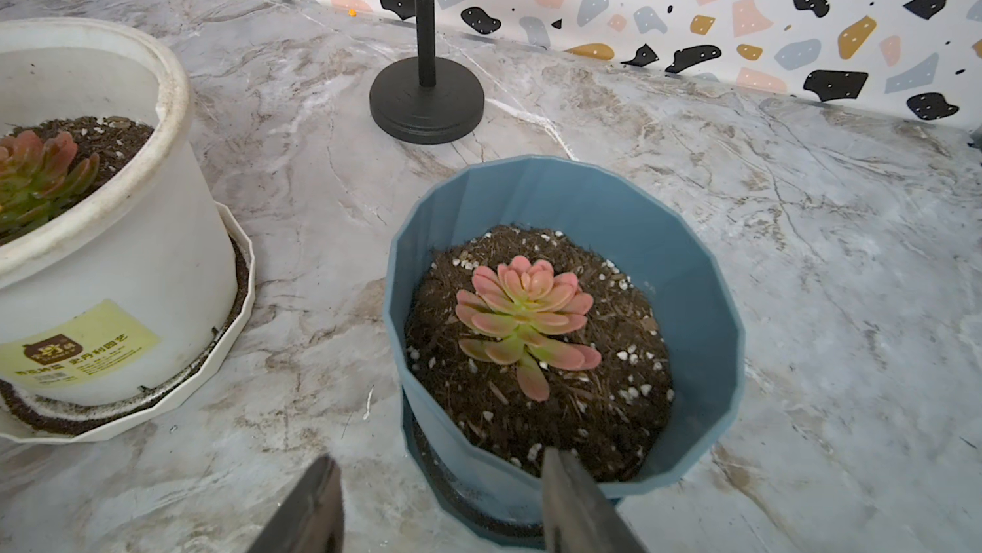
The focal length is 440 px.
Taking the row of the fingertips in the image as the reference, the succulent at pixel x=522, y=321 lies above it.
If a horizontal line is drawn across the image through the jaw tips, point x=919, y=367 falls above it.
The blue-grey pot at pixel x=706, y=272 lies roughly 143 millimetres from the fingertips.
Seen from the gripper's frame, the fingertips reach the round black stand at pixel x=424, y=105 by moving 23 millimetres to the left, 0 millimetres up and 341 millimetres forward.
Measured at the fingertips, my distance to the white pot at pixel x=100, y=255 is 171 millimetres.
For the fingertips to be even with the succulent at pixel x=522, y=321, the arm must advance 95 millimetres.
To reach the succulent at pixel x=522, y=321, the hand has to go right.
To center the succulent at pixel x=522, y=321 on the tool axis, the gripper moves 32 millimetres to the right and 35 millimetres down.
